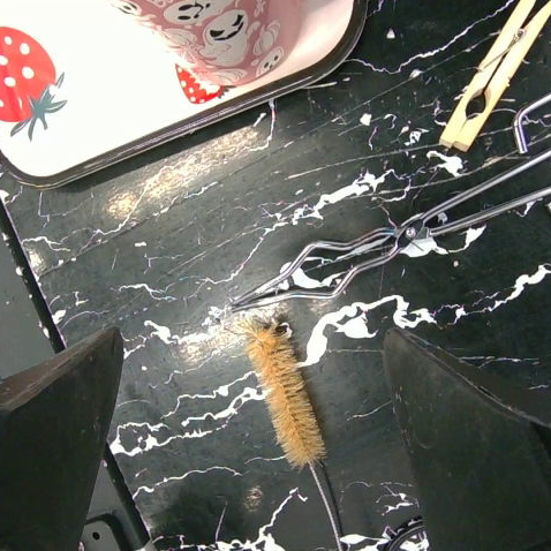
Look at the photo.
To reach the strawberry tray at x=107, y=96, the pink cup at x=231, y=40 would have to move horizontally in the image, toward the left.
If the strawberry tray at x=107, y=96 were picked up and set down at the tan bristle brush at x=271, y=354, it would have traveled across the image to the right.
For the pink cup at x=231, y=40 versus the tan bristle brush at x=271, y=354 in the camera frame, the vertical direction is up.
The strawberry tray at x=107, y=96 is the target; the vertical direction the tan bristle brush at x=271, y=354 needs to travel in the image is up.
